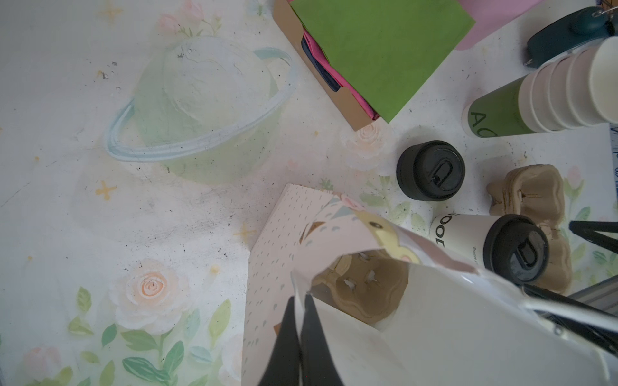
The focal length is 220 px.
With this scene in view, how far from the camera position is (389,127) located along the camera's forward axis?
1.193 feet

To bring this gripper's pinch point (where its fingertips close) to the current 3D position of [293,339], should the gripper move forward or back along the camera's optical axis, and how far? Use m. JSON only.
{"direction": "back", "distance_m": 0.024}

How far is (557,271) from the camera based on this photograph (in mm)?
375

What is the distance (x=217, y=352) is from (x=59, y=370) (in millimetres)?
191

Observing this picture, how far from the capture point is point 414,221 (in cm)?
37.6

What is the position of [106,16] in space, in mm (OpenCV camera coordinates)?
(-254, -207, 282)

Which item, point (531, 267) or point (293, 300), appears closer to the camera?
point (293, 300)

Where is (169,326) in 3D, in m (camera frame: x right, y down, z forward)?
(-0.183, 0.182, 0.301)

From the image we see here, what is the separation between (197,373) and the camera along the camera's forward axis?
0.310 meters

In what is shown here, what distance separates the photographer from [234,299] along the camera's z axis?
31.8cm

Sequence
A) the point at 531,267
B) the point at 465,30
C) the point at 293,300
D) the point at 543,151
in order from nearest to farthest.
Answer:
the point at 293,300
the point at 531,267
the point at 465,30
the point at 543,151

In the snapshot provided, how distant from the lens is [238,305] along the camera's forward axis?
31.9 cm

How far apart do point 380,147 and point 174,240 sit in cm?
33.9

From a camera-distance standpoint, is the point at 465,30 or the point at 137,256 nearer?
the point at 137,256

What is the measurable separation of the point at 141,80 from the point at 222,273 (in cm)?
27.1

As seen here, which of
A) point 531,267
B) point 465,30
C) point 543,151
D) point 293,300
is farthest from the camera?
point 543,151

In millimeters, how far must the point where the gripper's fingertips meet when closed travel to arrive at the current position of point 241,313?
273

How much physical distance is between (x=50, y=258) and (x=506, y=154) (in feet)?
2.411

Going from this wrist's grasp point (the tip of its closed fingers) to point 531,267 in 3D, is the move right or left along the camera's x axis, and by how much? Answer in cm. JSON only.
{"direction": "right", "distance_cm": 28.5}

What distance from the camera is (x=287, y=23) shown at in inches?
11.91

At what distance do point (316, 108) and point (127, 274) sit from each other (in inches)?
13.50

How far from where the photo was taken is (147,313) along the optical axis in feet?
0.970

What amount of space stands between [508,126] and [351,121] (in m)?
0.230

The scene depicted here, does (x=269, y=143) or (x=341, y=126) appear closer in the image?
(x=269, y=143)

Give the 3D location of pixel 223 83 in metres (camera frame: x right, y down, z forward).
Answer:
(-0.111, -0.137, 0.311)

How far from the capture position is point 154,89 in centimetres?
29.4

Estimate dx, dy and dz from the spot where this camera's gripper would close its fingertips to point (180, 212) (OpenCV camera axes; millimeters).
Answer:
(-167, -16, 208)
